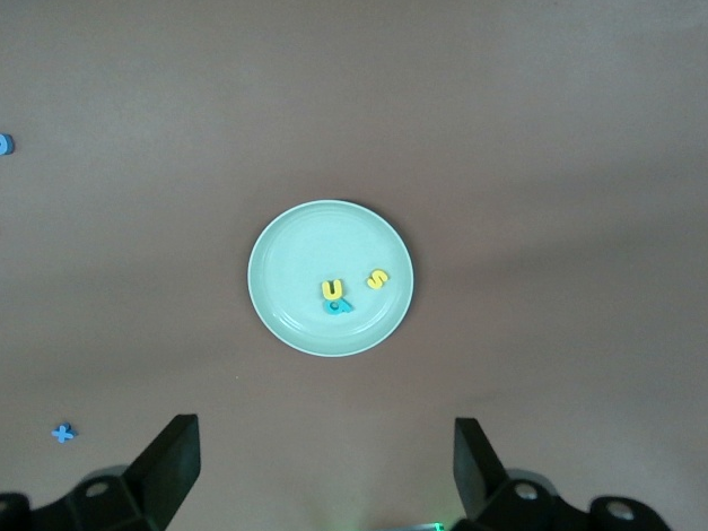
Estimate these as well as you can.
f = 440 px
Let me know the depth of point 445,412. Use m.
0.599 m
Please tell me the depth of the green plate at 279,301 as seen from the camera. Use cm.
55.0 cm
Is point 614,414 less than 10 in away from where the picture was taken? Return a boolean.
false
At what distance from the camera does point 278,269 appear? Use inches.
21.2 in
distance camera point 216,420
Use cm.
61.3 cm
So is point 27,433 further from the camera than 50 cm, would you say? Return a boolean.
true
